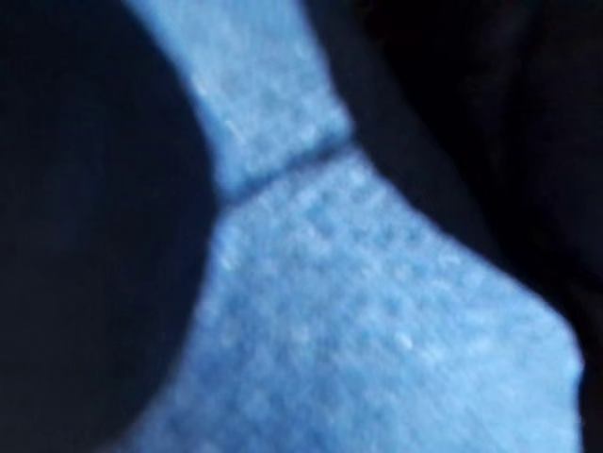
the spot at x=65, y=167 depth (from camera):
6.5cm
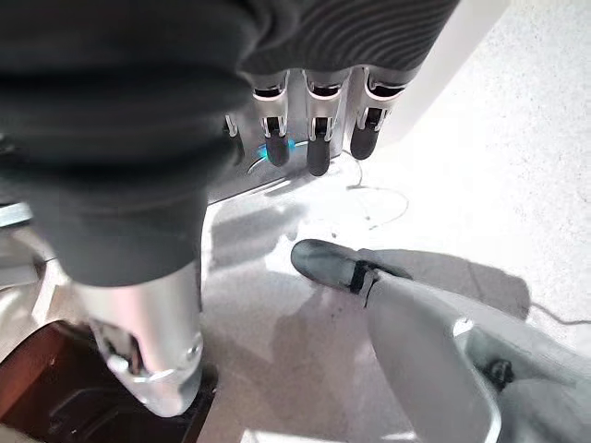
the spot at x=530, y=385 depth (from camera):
16.6cm
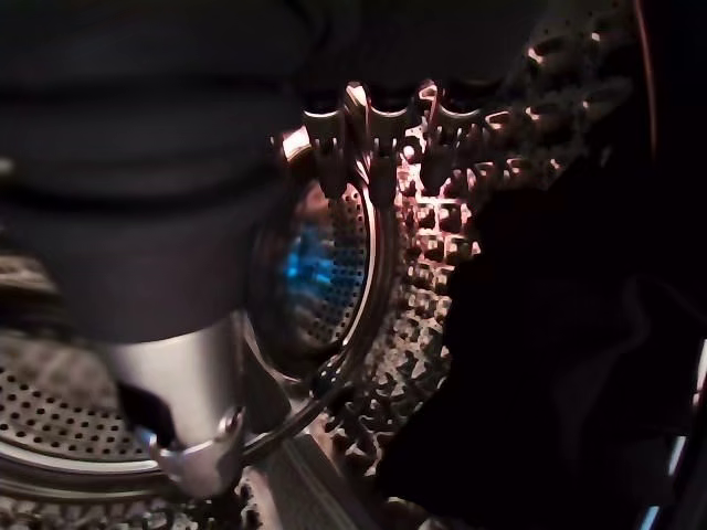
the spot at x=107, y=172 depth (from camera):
4.7cm
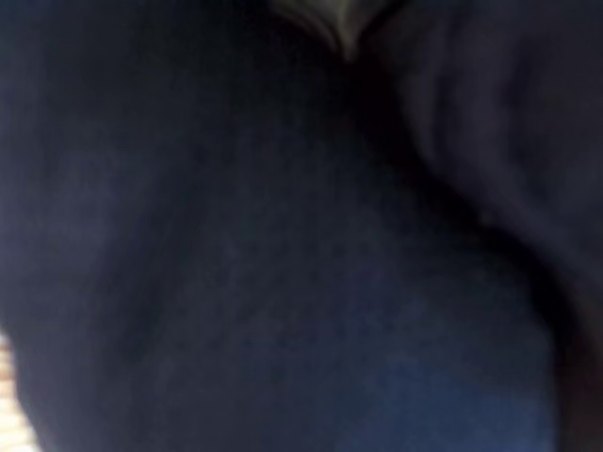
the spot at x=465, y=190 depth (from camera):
6.7cm
